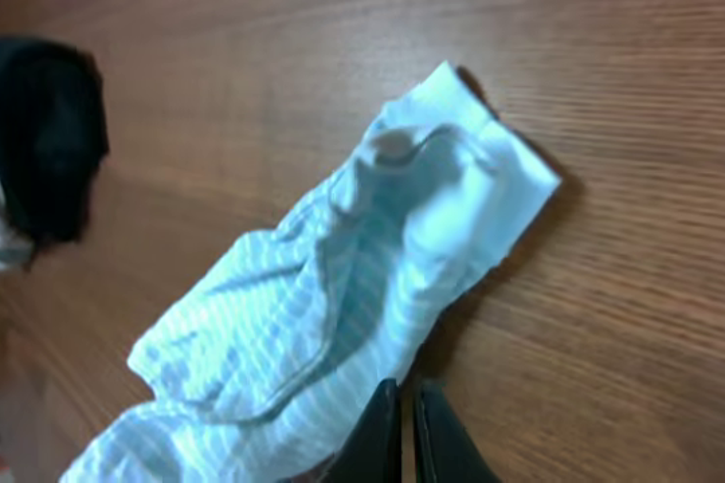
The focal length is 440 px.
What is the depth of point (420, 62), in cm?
17.8
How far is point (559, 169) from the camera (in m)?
0.150
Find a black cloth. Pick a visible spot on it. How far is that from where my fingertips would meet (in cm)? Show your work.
Where the fingertips would meet: at (415, 399), depth ≈ 9.5 cm
Black cloth: at (49, 128), depth ≈ 33.6 cm
Forward = object depth - fingertip depth = 33.6 - 9.5 = 24.1 cm
Right of the fingertips ≈ -28.6 cm
Down from the fingertips ≈ -12.2 cm
Distance = √(forward² + right² + down²) = √(24.1² + (-28.6)² + (-12.2)²) = 39.3 cm
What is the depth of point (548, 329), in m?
0.154
